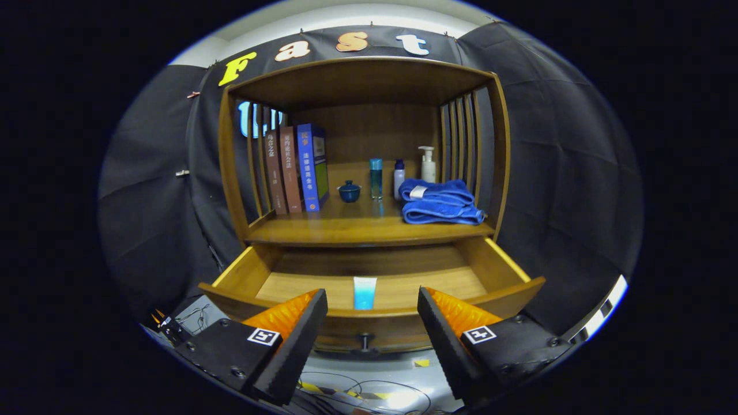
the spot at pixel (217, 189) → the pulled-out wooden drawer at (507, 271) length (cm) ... 138.0
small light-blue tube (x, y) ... (364, 291)
